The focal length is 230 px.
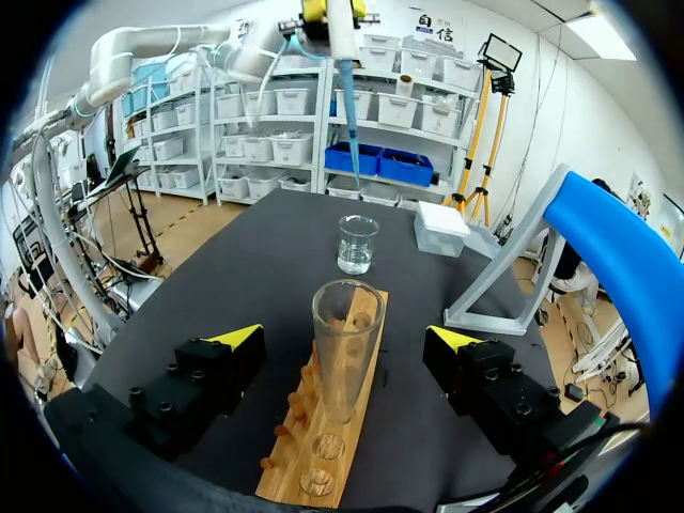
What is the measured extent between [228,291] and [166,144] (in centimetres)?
308.0

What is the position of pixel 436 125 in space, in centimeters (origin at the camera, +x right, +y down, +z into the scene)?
(65.9, -91.1, 138.0)

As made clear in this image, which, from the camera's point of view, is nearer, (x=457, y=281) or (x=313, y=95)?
(x=457, y=281)

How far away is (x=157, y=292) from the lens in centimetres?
28.3

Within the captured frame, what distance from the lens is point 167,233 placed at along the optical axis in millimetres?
1714

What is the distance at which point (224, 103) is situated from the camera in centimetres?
156.9

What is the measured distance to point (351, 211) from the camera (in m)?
0.592

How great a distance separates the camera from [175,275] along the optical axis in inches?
12.78

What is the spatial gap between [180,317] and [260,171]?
2.206m

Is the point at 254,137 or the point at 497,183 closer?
the point at 254,137

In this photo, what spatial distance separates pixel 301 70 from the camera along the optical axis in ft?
4.385

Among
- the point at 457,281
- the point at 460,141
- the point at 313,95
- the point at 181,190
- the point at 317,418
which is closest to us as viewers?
the point at 317,418

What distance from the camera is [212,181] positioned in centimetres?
233.2

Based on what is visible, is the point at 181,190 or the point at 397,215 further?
the point at 181,190

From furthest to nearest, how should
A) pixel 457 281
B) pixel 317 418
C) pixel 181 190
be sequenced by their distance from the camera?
pixel 181 190 > pixel 457 281 > pixel 317 418

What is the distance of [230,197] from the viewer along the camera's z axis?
6.962 ft

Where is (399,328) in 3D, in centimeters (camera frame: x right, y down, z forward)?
(7.4, 11.1, 29.9)

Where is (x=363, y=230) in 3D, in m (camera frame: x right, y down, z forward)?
(0.029, -0.033, 0.375)

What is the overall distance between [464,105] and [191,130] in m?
3.298

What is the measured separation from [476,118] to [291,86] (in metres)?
1.747

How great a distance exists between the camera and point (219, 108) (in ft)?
5.286

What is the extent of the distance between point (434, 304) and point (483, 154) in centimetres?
215.4

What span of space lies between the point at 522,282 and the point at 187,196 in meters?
3.824
